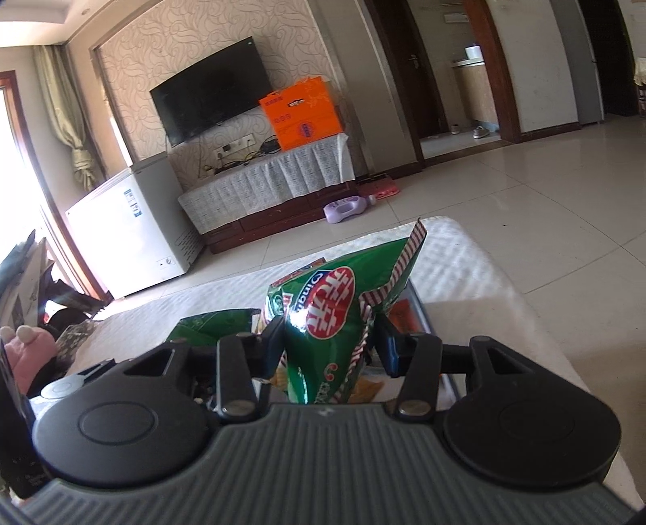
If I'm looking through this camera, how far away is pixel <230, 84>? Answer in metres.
1.83
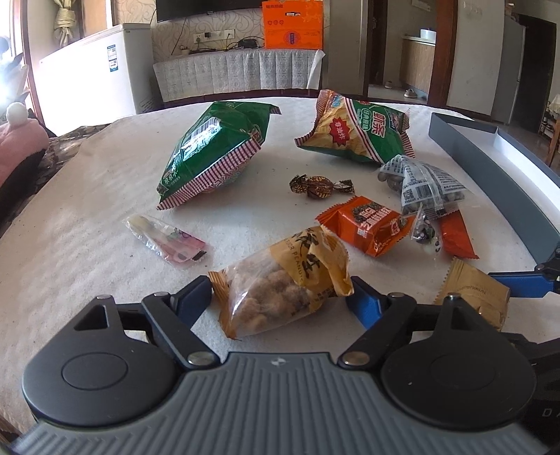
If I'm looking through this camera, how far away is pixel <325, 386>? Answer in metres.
0.05
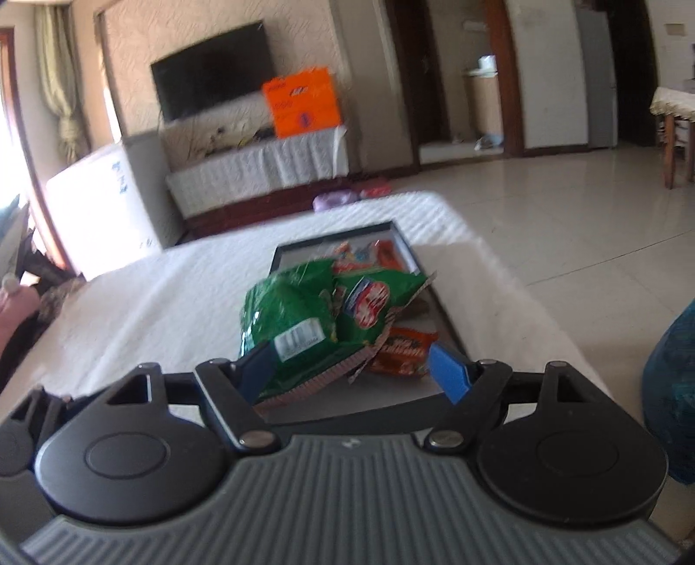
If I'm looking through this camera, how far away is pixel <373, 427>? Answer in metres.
0.20
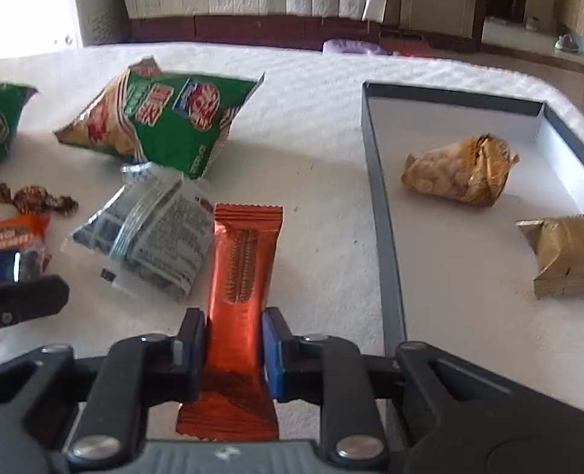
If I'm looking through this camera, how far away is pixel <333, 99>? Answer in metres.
0.42
